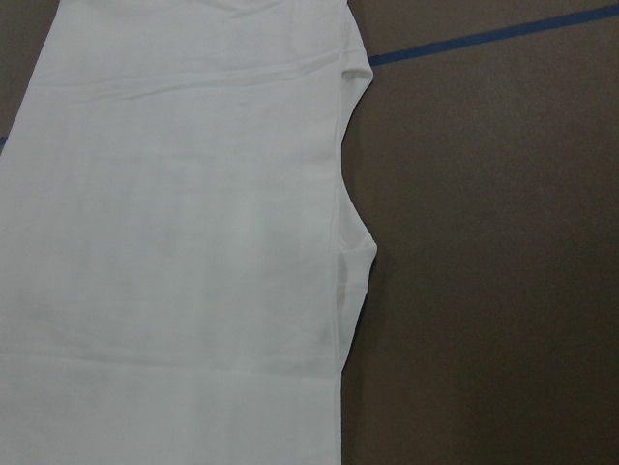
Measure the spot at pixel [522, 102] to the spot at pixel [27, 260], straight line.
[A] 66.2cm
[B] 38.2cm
B
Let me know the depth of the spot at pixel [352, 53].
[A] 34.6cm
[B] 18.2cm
A
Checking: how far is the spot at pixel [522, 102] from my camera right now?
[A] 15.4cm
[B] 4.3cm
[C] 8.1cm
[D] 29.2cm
D
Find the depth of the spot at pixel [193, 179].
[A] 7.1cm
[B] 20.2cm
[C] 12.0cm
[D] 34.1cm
D
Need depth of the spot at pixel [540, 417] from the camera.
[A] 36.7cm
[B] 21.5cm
B
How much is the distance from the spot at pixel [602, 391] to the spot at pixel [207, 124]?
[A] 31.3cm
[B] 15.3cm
A
